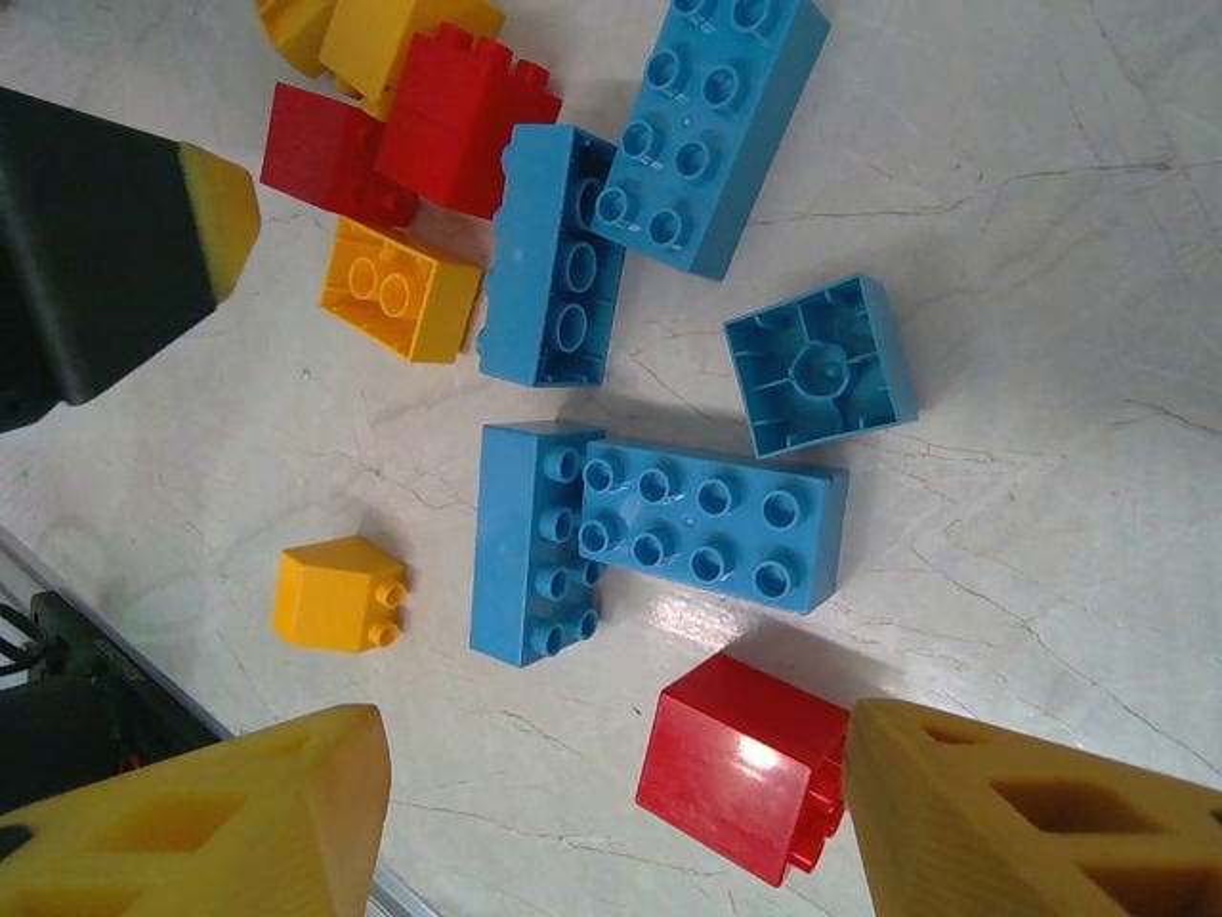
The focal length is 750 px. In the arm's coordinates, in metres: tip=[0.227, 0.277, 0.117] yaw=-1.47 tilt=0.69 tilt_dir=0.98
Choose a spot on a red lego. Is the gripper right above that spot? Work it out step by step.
Red lego: at (745, 759)
Spot straight below the gripper: (835, 595)
Error right in the picture ~ -0.015 m
Error up in the picture ~ -0.035 m
Picture right, in the arm's axes = (cos(yaw), sin(yaw)) = (cos(-1.47), sin(-1.47)) = (0.101, -0.995)
Picture up, in the arm's axes = (-sin(yaw), cos(yaw)) = (0.995, 0.101)
Move = error right * picture right + error up * picture up = -0.015 * (0.101, -0.995) + (-0.035) * (0.995, 0.101) = (-0.036, 0.011) m
Target = tip + move = (0.227, 0.277) + (-0.036, 0.011) = (0.191, 0.288) m
Length of the move = sqrt((-0.036)**2 + 0.011**2) = 0.038 m
Lined up (within 0.02 m)? 0.038 >= 0.02, so no
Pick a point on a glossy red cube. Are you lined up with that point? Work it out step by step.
Glossy red cube: at (319, 151)
Spot straight below the gripper: (835, 595)
Error right in the picture ~ -0.148 m
Error up in the picture ~ 0.125 m
Picture right, in the arm's axes = (cos(yaw), sin(yaw)) = (cos(-1.47), sin(-1.47)) = (0.101, -0.995)
Picture up, in the arm's axes = (-sin(yaw), cos(yaw)) = (0.995, 0.101)
Move = error right * picture right + error up * picture up = -0.148 * (0.101, -0.995) + 0.125 * (0.995, 0.101) = (0.109, 0.160) m
Target = tip + move = (0.227, 0.277) + (0.109, 0.160) = (0.336, 0.437) m
Length of the move = sqrt(0.109**2 + 0.160**2) = 0.194 m
Lined up (within 0.02 m)? 0.194 >= 0.02, so no
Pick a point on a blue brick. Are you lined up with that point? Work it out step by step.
Blue brick: at (728, 71)
Spot straight below the gripper: (835, 595)
Error right in the picture ~ -0.018 m
Error up in the picture ~ 0.117 m
Picture right, in the arm's axes = (cos(yaw), sin(yaw)) = (cos(-1.47), sin(-1.47)) = (0.101, -0.995)
Picture up, in the arm's axes = (-sin(yaw), cos(yaw)) = (0.995, 0.101)
Move = error right * picture right + error up * picture up = -0.018 * (0.101, -0.995) + 0.117 * (0.995, 0.101) = (0.115, 0.030) m
Target = tip + move = (0.227, 0.277) + (0.115, 0.030) = (0.342, 0.307) m
Length of the move = sqrt(0.115**2 + 0.030**2) = 0.119 m
Lined up (within 0.02 m)? 0.119 >= 0.02, so no
